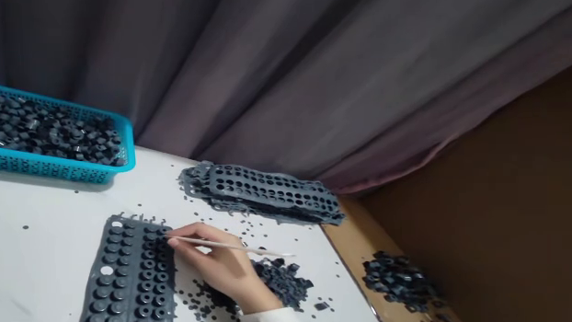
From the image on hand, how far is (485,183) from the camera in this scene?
2.702 ft

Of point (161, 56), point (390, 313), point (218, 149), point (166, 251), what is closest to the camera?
point (166, 251)

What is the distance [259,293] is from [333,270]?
262 mm

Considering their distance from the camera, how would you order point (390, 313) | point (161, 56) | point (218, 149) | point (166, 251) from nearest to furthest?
point (166, 251)
point (161, 56)
point (390, 313)
point (218, 149)

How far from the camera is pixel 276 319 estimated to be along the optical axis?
258 millimetres

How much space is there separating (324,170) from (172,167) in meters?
0.344

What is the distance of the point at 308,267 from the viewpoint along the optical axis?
18.73 inches

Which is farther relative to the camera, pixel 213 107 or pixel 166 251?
pixel 213 107

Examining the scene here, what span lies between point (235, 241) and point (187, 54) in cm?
33.8

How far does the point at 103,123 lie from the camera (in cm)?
44.2

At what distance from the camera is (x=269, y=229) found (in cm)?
51.4

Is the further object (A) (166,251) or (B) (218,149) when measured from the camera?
(B) (218,149)

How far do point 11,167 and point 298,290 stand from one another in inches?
17.62

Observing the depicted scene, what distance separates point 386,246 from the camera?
678mm

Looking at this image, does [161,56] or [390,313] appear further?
[390,313]

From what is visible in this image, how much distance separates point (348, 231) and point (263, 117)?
0.344 m

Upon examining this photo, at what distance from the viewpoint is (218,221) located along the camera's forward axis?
0.446 m

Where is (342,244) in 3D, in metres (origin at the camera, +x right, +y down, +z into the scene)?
(0.102, 0.208, 0.595)

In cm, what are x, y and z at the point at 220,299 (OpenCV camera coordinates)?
(-6.5, 21.7, 31.3)

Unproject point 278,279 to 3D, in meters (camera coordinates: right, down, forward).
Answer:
(-0.002, 0.212, 0.393)

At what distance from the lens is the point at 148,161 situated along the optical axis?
49.1cm

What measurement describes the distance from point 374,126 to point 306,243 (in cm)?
31.3

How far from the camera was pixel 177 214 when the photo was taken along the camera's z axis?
40.4cm
